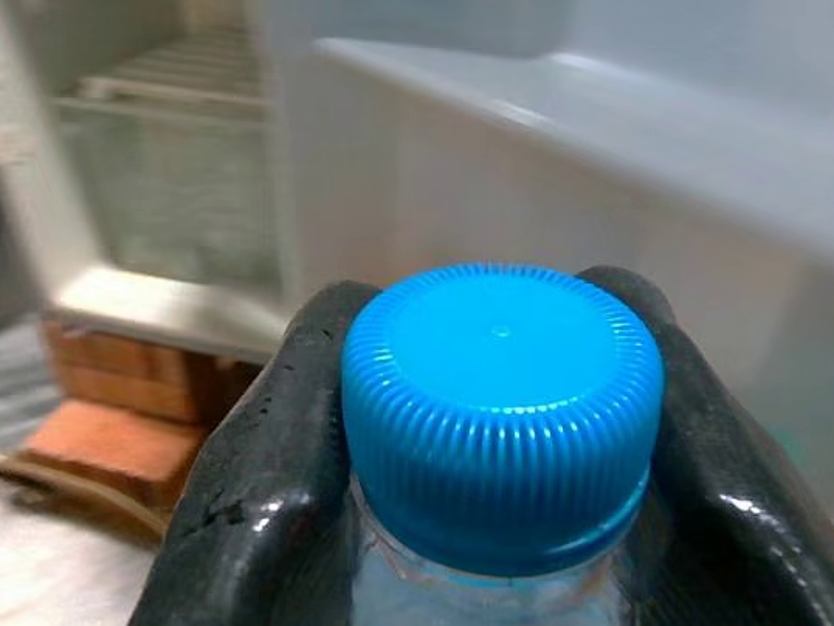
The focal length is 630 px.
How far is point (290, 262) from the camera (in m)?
0.425
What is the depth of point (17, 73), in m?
0.633
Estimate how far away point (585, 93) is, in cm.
26.1
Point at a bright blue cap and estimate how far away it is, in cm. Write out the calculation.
Position in the image: (503, 386)
Endpoints: (344, 420), (658, 420)
Span in the image = 658 - 344 = 314 px
True span ≈ 3.1 cm
Distance = focal length × true span / span in the image = 630 × 3.1 / 314 = 6.2 cm
